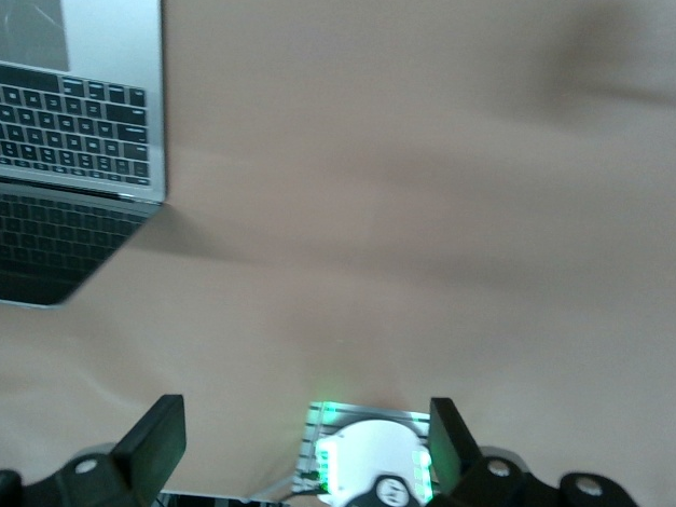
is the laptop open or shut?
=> The laptop is open.
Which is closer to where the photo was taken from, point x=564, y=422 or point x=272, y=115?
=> point x=272, y=115
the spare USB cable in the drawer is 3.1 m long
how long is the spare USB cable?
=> The spare USB cable is 3.1 m long.
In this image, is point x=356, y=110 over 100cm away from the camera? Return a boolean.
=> false
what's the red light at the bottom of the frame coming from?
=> it's green, not red, and comes from the white device
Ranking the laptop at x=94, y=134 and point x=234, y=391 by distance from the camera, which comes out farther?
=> point x=234, y=391
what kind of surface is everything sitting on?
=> a plain, slightly shiny beige surface
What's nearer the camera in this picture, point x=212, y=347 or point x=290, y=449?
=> point x=212, y=347
